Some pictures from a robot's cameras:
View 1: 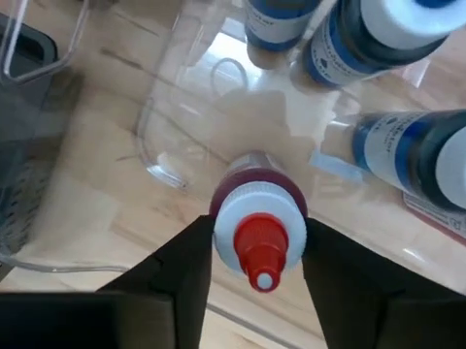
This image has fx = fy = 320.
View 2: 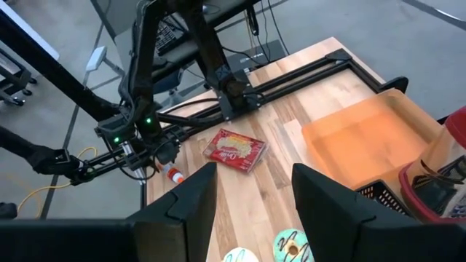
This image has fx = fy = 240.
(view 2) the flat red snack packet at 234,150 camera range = 684 mm
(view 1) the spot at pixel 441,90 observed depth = 173 mm
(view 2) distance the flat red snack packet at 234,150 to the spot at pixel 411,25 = 2299 mm
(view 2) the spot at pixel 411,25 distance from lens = 2055 mm
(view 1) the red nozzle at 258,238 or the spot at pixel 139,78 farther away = The spot at pixel 139,78
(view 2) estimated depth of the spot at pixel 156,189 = 707 mm
